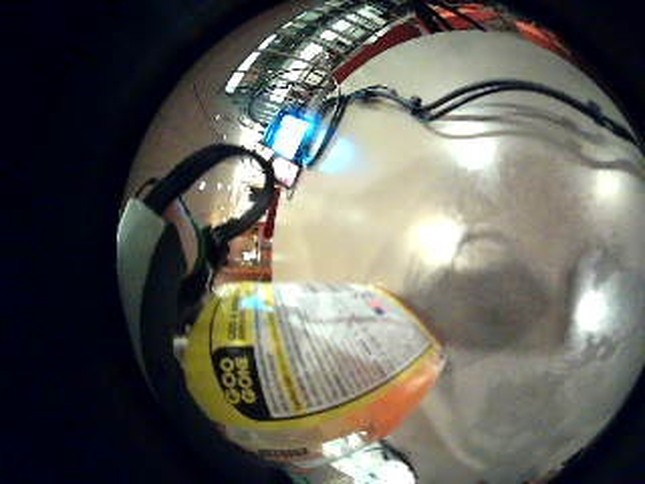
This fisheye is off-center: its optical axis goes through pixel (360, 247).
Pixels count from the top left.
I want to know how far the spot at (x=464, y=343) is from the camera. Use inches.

Somewhere near 2.5 in.

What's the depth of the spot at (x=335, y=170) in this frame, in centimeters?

19.2 cm, roughly.

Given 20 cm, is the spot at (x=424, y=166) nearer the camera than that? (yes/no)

yes

